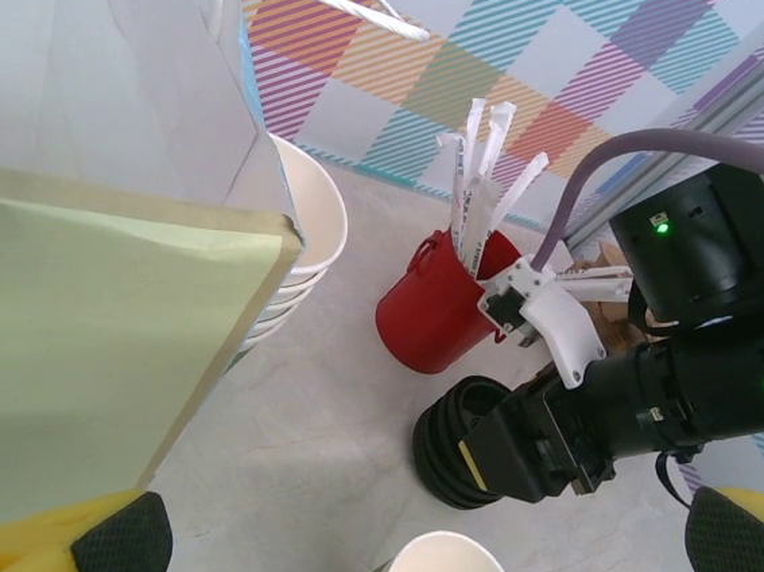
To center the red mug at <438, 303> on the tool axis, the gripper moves 12mm to the right and 107mm down.
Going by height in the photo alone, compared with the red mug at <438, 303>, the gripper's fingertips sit lower.
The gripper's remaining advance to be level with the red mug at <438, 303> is 327mm.
